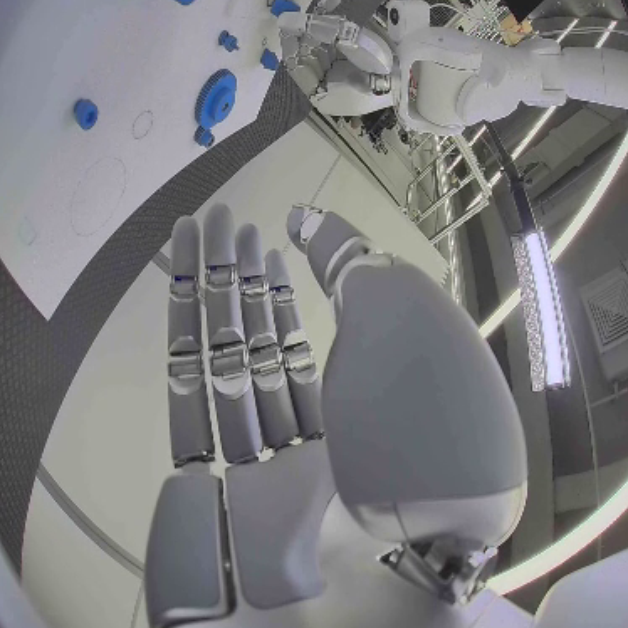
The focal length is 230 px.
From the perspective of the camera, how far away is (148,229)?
0.289 meters

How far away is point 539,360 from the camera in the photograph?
423mm

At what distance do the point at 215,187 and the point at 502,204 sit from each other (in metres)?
3.155

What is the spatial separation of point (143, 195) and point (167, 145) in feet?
0.195

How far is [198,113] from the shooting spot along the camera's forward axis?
8.18 inches

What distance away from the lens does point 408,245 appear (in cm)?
129.4

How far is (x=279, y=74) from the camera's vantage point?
32.7 centimetres

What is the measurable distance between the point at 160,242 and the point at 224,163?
7.08 inches

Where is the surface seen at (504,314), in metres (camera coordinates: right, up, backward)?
(1.384, -0.017, -1.287)

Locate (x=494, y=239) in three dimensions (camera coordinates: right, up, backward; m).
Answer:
(2.184, 0.727, -2.145)

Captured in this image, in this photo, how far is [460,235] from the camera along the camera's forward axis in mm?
2602

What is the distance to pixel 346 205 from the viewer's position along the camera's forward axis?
4.230 ft

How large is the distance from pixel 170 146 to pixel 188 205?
18.5 centimetres

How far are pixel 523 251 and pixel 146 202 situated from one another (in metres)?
0.877

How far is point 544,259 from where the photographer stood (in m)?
0.427

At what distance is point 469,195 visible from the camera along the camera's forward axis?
7.808 ft

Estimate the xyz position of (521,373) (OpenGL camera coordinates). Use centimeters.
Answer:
(203.8, -50.6, -163.0)
